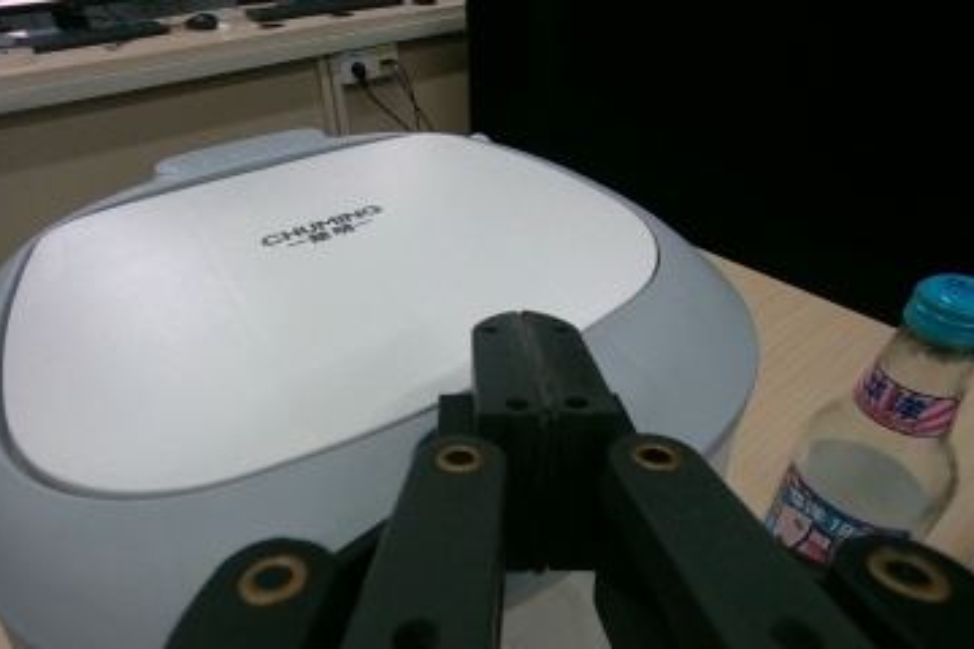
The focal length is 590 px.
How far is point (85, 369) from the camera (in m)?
0.115
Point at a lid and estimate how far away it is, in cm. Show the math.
Location: (956, 306)
Endpoints: (940, 342), (973, 276)
Span in the image = sqrt((973 - 940)**2 + (342 - 276)**2) = 74 px
Real span ~ 2.7 cm
Depth = focal length * real span / span in the image = 590 * 2.7 / 74 = 21.5 cm
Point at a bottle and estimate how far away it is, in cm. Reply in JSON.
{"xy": [869, 482], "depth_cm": 24.7}
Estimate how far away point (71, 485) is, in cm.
10.4
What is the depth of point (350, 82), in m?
1.607
